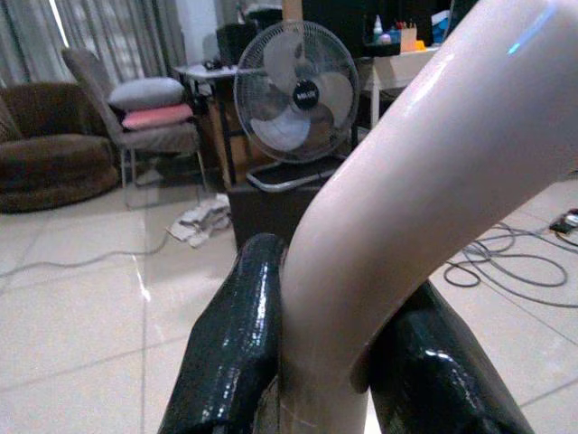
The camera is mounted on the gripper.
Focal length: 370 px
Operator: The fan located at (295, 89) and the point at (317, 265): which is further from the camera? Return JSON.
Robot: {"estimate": "fan located at (295, 89)"}
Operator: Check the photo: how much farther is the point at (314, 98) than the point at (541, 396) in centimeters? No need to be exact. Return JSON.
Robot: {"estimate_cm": 35}
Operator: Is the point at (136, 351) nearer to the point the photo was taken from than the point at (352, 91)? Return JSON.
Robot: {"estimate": true}
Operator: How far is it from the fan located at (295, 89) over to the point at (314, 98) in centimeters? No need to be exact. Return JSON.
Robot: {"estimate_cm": 7}
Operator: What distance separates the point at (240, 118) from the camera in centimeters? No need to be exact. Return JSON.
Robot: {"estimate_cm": 113}
